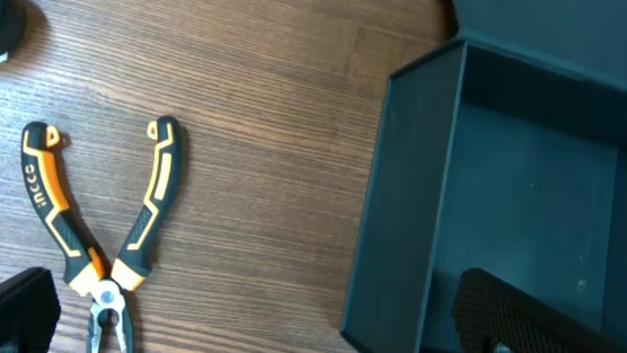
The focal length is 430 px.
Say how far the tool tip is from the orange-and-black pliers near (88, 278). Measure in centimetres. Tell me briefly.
I estimate 17.6 centimeters.
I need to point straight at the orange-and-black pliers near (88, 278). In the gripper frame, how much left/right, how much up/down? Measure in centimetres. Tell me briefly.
Shift 9.5 centimeters to the left and 10.3 centimeters down.
